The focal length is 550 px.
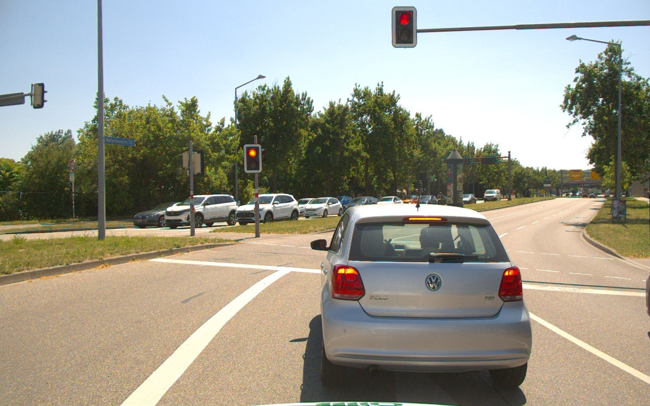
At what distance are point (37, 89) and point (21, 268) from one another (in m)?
15.0

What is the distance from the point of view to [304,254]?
47.9 ft

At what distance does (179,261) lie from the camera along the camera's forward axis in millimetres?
12847

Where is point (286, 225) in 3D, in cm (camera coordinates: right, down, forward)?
(-204, 115, 2554)

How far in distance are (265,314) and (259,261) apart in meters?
5.79

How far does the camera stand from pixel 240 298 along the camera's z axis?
8207 mm

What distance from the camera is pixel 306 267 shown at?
39.9 ft

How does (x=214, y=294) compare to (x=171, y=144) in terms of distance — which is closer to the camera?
(x=214, y=294)

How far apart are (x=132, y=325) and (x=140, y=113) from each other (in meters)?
36.6

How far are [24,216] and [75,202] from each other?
141 inches

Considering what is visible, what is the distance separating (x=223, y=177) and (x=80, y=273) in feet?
123

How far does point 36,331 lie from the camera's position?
622cm

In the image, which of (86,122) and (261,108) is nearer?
(86,122)

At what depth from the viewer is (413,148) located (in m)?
63.6

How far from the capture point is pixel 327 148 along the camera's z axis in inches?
2162

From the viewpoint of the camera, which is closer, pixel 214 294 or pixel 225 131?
pixel 214 294

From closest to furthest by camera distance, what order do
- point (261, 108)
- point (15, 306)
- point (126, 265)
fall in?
point (15, 306)
point (126, 265)
point (261, 108)

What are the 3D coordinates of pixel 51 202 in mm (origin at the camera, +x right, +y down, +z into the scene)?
(-18292, 153, 35839)

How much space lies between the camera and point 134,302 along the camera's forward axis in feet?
26.0

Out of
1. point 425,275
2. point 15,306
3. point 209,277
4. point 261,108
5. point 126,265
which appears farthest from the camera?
point 261,108

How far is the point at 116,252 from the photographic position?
41.5 ft

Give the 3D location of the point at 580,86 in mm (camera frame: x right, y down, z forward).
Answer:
(15725, -6808, 34383)

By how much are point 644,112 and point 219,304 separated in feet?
112
